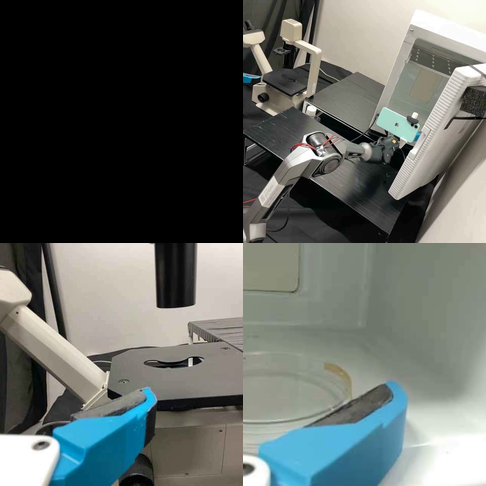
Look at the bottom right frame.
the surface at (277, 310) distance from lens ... 36 cm
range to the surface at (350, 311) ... 38 cm
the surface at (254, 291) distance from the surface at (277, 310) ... 3 cm
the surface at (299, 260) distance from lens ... 35 cm
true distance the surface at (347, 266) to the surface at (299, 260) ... 5 cm
